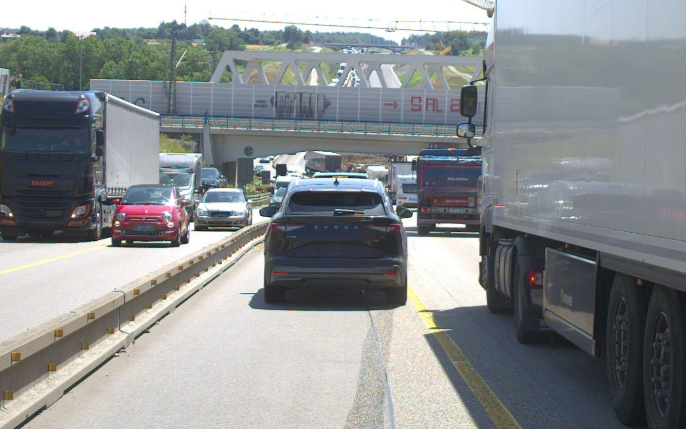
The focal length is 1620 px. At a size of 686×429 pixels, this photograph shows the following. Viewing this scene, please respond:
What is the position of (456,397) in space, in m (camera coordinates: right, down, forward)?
(0.83, 1.32, 11.83)

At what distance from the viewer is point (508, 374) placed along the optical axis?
1329 centimetres

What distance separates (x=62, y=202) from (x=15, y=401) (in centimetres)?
3295

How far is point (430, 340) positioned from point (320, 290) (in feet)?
12.0

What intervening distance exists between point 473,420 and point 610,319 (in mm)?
1234

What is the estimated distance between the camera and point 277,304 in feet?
66.7

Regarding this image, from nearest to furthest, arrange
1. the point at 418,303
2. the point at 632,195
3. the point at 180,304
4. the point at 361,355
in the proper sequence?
the point at 632,195
the point at 361,355
the point at 180,304
the point at 418,303

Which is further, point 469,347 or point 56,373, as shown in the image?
point 469,347

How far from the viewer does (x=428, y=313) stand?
63.8ft

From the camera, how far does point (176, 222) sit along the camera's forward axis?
39.2 metres

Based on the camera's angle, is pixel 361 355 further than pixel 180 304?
No

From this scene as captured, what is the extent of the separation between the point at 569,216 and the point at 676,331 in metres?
3.50

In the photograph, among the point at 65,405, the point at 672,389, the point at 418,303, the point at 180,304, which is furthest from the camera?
the point at 418,303

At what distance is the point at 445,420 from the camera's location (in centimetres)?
1070

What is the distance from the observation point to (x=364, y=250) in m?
19.4

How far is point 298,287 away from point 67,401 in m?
8.68

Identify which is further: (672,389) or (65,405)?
(65,405)

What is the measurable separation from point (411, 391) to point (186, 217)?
2760 centimetres

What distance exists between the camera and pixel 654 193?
9.24 m

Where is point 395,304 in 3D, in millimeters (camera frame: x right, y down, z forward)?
(676, 1138, 20816)

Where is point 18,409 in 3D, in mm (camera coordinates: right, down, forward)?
(-1984, 1185, 9930)

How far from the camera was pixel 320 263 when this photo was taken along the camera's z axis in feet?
63.5

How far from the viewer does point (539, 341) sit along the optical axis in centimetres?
1518
